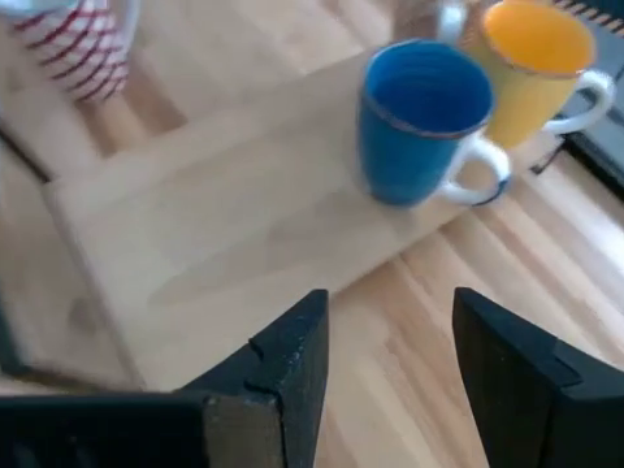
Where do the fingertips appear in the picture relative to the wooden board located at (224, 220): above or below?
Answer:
Below
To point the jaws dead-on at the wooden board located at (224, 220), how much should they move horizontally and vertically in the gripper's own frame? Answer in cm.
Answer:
left by 11.1; down by 4.8
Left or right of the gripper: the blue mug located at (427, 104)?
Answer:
right
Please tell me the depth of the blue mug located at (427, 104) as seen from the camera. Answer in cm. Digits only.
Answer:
30.8
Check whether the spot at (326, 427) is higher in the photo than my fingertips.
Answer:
No
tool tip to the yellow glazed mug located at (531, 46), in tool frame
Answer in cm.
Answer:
right by 12.8; up by 7.9; forward by 26.8
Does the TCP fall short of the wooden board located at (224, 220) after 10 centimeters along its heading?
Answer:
Yes
